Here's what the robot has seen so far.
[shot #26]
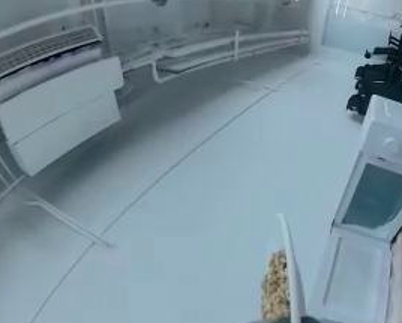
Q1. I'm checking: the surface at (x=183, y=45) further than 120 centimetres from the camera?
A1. yes

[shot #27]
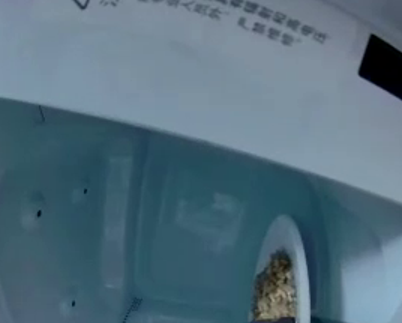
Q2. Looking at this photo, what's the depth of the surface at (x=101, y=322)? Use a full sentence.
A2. The surface at (x=101, y=322) sits 25 centimetres from the camera.

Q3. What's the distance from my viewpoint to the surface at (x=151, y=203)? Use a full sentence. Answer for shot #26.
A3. The z-distance from the camera to the surface at (x=151, y=203) is 144 centimetres.

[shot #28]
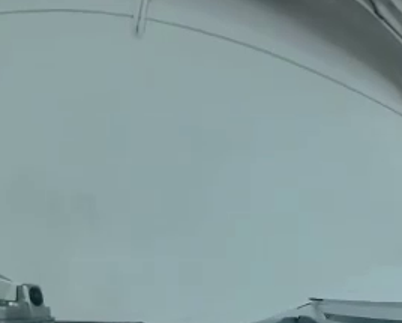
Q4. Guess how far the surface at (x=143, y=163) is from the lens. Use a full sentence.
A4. The surface at (x=143, y=163) sits 76 centimetres from the camera.

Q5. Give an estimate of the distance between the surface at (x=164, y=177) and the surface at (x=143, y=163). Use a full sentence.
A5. Taking depth into account, the surface at (x=164, y=177) and the surface at (x=143, y=163) are 8 centimetres apart.

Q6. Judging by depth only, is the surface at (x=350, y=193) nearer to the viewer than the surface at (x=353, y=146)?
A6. yes

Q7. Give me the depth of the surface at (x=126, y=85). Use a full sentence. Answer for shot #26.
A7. The surface at (x=126, y=85) sits 218 centimetres from the camera.

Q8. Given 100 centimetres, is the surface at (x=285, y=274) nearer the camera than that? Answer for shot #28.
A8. yes

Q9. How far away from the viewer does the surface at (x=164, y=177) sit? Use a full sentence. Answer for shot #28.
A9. The surface at (x=164, y=177) lies at roughly 75 centimetres from the camera.

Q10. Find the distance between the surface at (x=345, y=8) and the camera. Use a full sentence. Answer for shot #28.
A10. The estimated depth of the surface at (x=345, y=8) from the camera is 198 centimetres.

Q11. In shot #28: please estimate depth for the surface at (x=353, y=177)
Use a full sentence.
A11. The distance from the camera to the surface at (x=353, y=177) is 103 centimetres.

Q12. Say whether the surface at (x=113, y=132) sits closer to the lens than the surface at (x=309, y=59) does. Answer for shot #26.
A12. yes

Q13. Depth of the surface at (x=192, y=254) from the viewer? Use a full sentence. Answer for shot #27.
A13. The surface at (x=192, y=254) is at a depth of 31 centimetres.

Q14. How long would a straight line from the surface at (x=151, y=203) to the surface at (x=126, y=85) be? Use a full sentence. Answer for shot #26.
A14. The direct distance between the surface at (x=151, y=203) and the surface at (x=126, y=85) works out to 124 centimetres.

